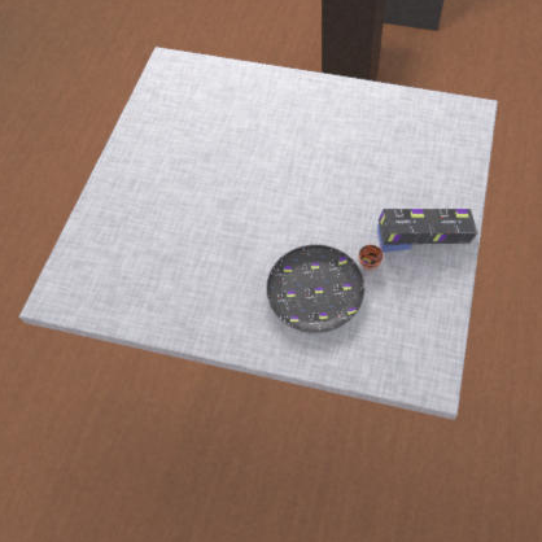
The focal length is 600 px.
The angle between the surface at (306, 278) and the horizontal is 0°.
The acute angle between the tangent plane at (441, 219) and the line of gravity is 79°.
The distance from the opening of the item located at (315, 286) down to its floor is 0.8 in.
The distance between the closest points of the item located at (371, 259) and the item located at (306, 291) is 0.3 in.
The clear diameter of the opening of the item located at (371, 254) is 1.7 in.
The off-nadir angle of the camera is 29°.
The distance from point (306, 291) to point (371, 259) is 5.5 in.
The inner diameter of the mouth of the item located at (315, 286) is 6.9 in.
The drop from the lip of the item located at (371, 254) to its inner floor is 1.1 in.
